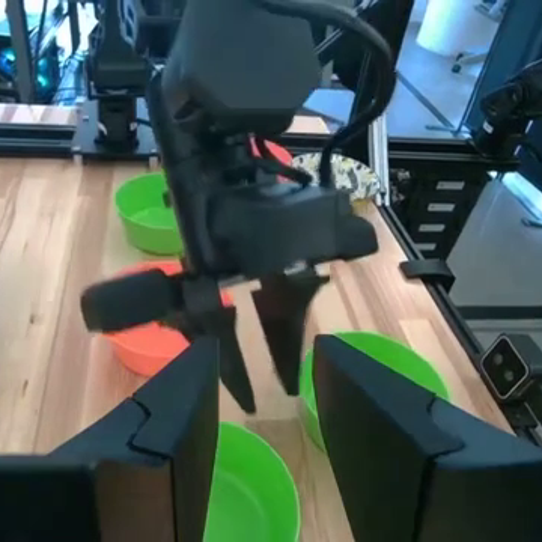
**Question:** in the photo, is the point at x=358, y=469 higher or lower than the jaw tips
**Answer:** lower

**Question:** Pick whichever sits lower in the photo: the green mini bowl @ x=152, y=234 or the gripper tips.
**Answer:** the gripper tips

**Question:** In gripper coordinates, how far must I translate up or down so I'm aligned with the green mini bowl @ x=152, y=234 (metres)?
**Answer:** 0.085 meters down

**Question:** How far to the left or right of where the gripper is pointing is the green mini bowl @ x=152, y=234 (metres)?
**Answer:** 0.091 meters to the left

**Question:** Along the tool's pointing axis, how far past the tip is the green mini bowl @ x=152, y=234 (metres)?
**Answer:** 0.422 meters

